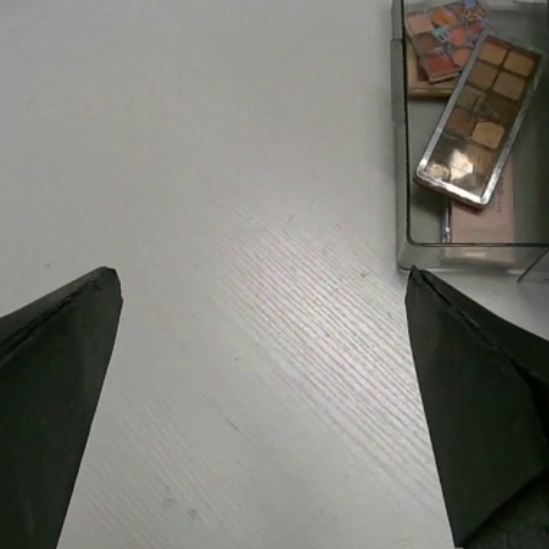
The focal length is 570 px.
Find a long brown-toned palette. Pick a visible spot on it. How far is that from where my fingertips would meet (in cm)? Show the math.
Where the fingertips would meet: pixel (262, 282), depth: about 14.9 cm
Long brown-toned palette: pixel (469, 147), depth: about 37.8 cm
Forward = object depth - fingertip depth = 37.8 - 14.9 = 22.9 cm
Right of the fingertips: about 12.9 cm
Down from the fingertips: about -6.5 cm
Straight-line distance = sqrt(forward^2 + right^2 + down^2) = sqrt(22.9^2 + 12.9^2 + (-6.5)^2) = 27.1 cm
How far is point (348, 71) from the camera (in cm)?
44.8
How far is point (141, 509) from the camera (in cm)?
32.5
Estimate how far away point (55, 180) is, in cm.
41.9
